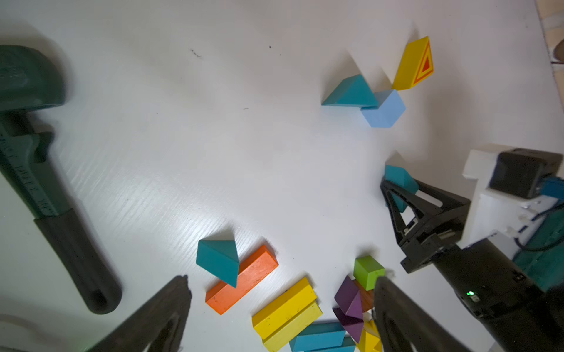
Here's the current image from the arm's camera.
Lining up the fingers on the orange bar @ (x=222, y=297) means moving them 0.069 metres to the left and 0.137 metres down.
To line up with the teal block @ (x=351, y=93), the gripper must shift right.
Along the tool axis, the light-blue cube @ (x=382, y=115) sits beyond the tool tip by 0.164 metres.
The remaining forward travel before the fingers are even with the orange bar @ (x=222, y=297) is 0.083 metres.
To reach the light-blue cube @ (x=382, y=115), the hand has to go right.
Along the gripper's pointing direction, the teal block @ (x=351, y=93) lies ahead of the fingertips by 0.155 metres.
